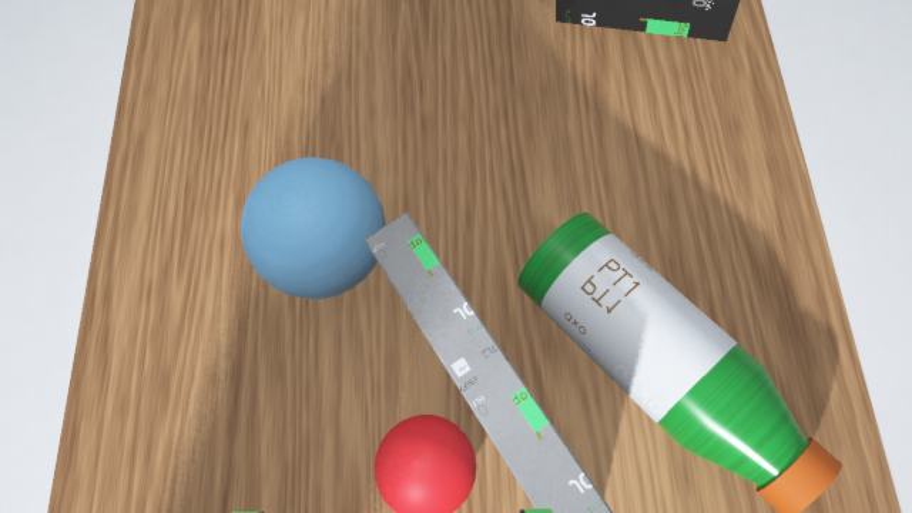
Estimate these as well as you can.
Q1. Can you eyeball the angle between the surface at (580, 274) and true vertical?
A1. ~76°

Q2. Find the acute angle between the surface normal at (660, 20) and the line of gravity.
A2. ~90°

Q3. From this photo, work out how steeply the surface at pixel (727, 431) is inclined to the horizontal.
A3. ~36°

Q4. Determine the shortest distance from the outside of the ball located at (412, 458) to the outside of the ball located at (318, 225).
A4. ~6.5 cm

